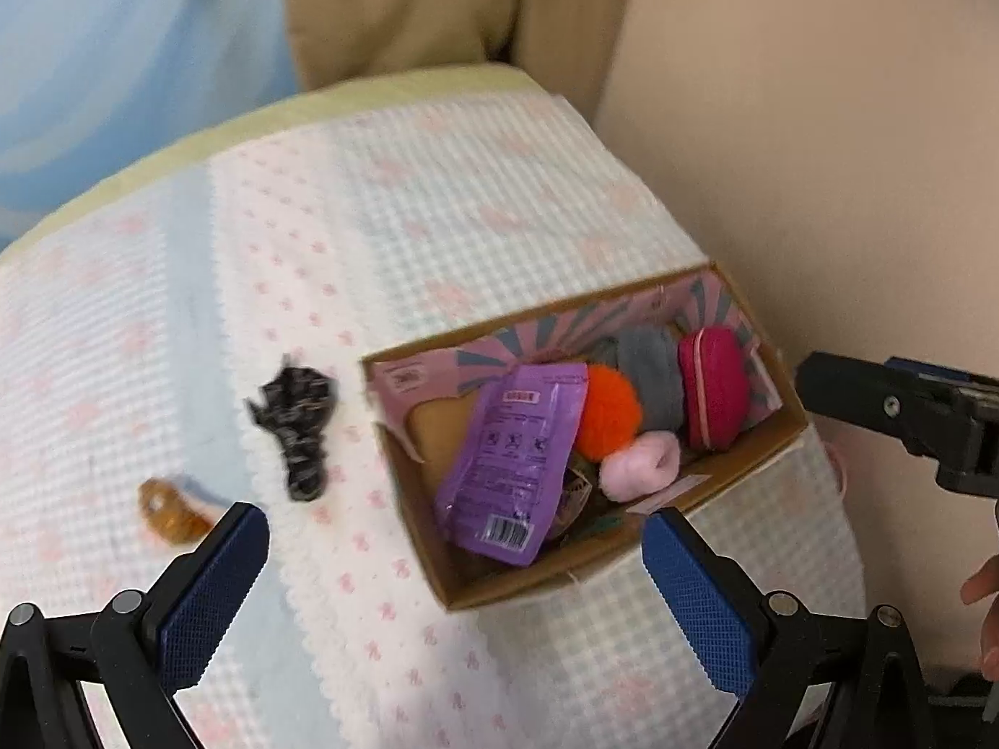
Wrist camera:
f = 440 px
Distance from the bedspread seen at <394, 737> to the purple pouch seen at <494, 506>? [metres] 0.19
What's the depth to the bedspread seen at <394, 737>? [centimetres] 25
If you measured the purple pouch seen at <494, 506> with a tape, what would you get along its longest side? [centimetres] 14
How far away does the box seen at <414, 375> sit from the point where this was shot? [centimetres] 29
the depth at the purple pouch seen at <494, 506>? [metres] 0.29
